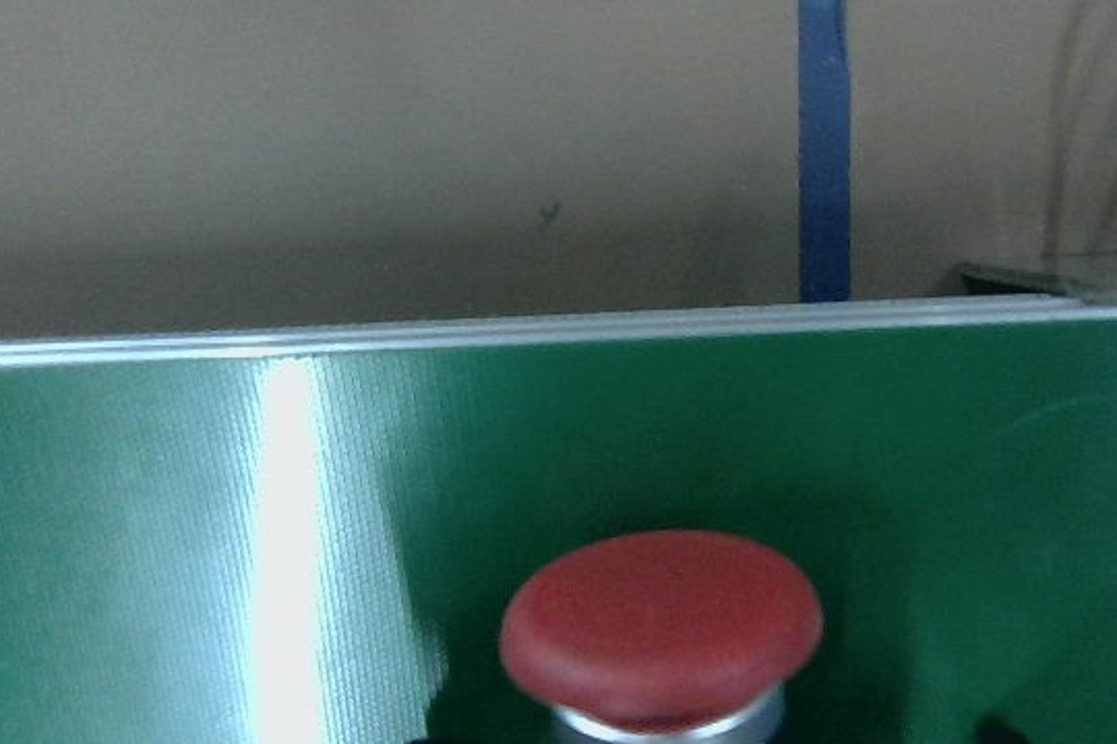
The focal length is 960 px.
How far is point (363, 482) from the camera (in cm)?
14.0
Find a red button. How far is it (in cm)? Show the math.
Pixel: (654, 629)
Edge pixels: (501, 631), (820, 631)
Size in pixels = 820 - 501 = 319 px
Physical size ≈ 4.1 cm
Distance = focal length * physical size / size in pixels = 960 * 4.1 / 319 = 12.3 cm
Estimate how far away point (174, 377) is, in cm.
13.8
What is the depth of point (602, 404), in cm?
13.6
